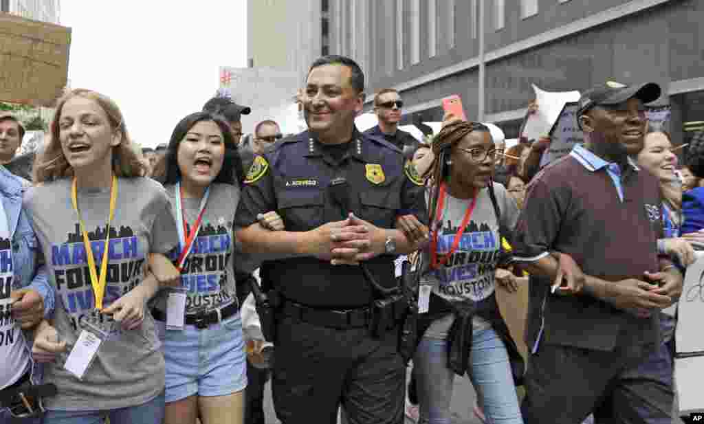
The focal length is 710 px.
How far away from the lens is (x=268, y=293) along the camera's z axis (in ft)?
10.8

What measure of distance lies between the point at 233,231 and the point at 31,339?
1.12 m

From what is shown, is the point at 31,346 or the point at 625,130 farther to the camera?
the point at 625,130

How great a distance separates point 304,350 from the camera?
319 centimetres

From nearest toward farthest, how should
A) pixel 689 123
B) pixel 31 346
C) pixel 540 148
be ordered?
pixel 31 346, pixel 540 148, pixel 689 123

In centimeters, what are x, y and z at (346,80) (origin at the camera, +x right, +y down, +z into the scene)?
(-2, -61, 328)

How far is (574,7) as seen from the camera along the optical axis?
20.1 m

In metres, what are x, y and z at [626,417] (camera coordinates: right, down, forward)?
(1.35, 1.01, 3.50)

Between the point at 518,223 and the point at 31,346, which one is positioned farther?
the point at 518,223

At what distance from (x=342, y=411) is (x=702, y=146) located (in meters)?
2.60

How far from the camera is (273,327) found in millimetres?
3324

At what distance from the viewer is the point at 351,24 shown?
4619 centimetres

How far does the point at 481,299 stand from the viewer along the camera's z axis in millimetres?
4047

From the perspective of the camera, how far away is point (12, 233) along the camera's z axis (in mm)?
2801

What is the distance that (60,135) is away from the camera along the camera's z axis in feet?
9.67

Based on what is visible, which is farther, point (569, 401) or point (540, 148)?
point (540, 148)

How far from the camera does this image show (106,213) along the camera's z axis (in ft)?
9.79

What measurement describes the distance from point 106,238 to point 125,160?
39 cm

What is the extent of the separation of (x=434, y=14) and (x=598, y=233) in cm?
2888

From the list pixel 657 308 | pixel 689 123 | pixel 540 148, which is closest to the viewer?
pixel 657 308

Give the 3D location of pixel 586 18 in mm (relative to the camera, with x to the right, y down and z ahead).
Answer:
(6378, -5248, 19359)

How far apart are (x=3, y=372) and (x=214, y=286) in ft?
3.53

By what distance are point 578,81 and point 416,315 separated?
1815 centimetres
